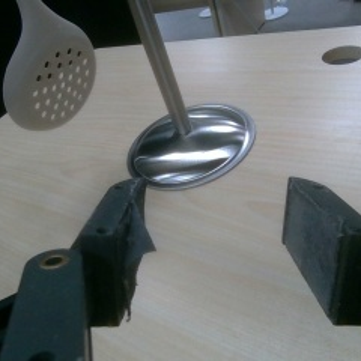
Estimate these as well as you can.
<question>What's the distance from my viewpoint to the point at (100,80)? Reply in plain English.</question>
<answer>22.8 inches, roughly.</answer>
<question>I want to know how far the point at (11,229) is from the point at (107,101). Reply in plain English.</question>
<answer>9.5 inches</answer>
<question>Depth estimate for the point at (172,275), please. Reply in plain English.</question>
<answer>10.0 inches or so.</answer>
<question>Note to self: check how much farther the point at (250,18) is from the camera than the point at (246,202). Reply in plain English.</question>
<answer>My estimate is 64.3 inches.</answer>
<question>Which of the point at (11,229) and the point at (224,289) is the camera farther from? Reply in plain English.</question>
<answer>The point at (11,229) lies farther out.</answer>
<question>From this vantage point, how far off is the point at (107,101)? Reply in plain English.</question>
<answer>I'd estimate 20.0 inches.</answer>
